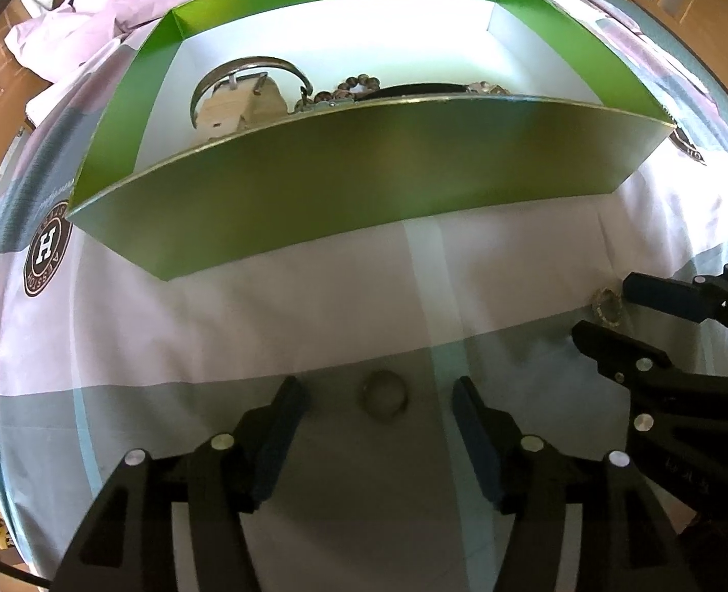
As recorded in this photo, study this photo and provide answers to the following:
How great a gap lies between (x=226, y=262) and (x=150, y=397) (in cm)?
7.8

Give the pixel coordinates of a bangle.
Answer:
[258,63]

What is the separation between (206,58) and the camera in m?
0.186

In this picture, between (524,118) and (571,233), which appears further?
(571,233)

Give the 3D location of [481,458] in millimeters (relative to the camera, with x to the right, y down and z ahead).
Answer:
(34, 48, 80)

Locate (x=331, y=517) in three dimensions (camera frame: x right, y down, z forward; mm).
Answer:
(-15, 93, 109)

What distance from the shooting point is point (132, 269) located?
14.2 centimetres

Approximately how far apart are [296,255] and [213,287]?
0.144 ft

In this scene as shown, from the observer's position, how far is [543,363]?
0.125 m

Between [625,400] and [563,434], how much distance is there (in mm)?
46

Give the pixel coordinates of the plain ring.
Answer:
(384,401)

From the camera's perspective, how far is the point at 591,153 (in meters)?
0.108

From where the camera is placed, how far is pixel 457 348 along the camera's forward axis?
129 millimetres

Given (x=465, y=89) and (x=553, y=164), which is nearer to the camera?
(x=553, y=164)

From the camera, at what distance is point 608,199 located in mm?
149

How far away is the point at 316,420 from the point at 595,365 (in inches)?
5.34

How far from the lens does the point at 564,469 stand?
2.36 inches

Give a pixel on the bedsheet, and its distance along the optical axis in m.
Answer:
(324, 293), 0.137 m

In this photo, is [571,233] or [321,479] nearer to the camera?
[321,479]

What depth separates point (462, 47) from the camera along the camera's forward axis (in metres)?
0.195
